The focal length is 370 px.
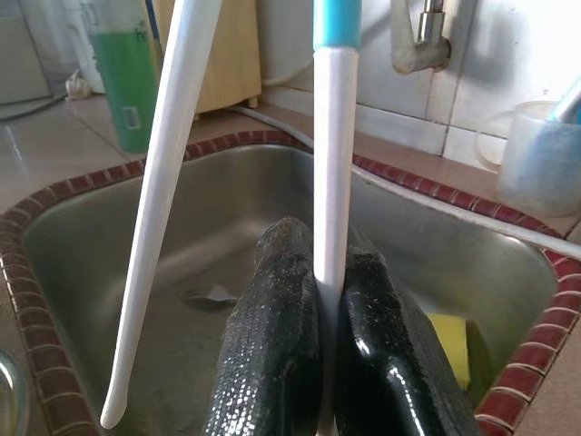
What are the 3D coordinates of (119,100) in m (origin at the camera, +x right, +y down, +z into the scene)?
(-0.198, -0.129, 0.420)

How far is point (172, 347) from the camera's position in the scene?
0.398 m

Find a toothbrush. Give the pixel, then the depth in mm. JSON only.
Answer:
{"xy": [334, 135], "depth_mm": 62}

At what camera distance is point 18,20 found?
25.44 inches

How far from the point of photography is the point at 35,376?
0.191 metres

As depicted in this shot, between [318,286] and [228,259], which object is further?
[228,259]

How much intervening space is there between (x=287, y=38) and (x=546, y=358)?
498 millimetres

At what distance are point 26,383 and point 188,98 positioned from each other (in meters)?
0.200

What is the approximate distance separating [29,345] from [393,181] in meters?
0.331

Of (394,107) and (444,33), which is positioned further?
(394,107)

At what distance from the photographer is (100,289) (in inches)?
16.61

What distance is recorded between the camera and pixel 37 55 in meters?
0.678

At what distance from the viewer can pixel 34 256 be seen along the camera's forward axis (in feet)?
1.089

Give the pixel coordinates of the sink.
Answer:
[109,237]

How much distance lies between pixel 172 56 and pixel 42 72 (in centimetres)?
80.8

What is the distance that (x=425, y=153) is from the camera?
428mm

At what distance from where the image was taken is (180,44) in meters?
0.063

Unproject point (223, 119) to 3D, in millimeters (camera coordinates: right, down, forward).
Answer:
(-101, -141, 552)

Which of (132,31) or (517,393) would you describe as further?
(132,31)
